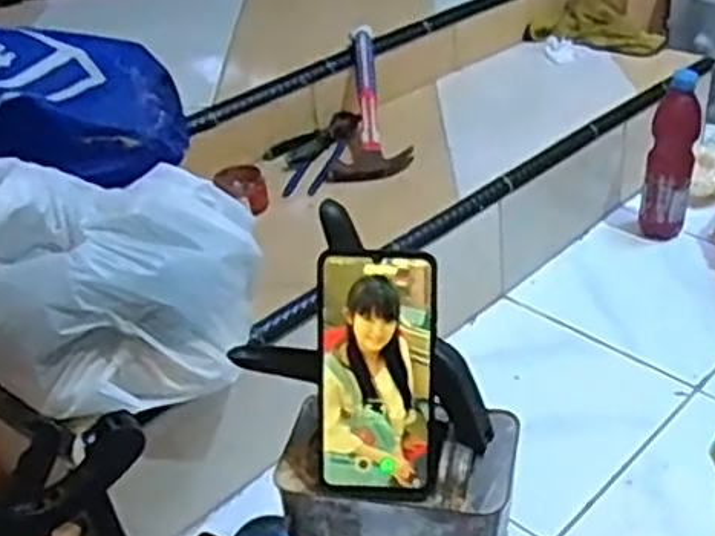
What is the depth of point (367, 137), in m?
1.134
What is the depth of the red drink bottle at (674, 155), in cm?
120.4
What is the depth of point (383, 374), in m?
0.573
